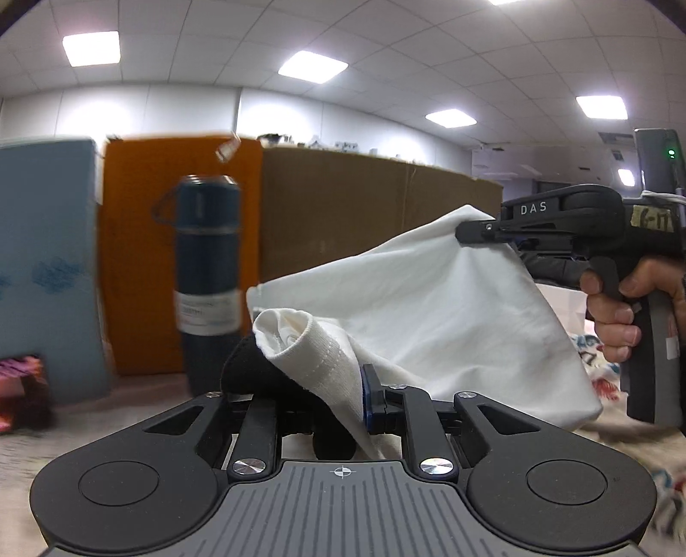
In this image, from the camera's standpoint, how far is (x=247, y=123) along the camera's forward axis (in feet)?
10.922

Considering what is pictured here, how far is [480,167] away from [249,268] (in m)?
6.264

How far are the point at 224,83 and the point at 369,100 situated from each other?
6.154 feet

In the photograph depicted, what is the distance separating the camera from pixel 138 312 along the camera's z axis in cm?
31.1

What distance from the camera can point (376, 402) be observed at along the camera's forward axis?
9.9 centimetres

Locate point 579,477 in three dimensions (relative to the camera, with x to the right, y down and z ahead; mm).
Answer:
(50, 39, 46)

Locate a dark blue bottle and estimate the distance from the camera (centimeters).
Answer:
(209, 279), 27.1 centimeters

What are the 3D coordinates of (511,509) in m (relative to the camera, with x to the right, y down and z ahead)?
(0.031, 0.040, 0.043)

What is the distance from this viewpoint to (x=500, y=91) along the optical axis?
8.954 ft

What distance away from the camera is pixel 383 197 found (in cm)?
42.0

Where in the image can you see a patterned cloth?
(609,377)

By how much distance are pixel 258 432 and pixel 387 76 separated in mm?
3778

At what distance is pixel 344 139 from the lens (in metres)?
4.079

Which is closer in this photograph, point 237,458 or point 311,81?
point 237,458

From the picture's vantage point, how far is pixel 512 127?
3749mm

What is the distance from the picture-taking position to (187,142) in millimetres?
292

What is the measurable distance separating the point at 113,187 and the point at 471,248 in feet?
1.205

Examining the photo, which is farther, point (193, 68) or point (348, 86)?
point (348, 86)

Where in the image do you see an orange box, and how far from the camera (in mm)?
(142, 257), 302 mm

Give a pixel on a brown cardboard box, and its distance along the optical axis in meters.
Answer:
[365, 206], 0.411 meters

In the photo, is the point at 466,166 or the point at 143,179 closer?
the point at 143,179
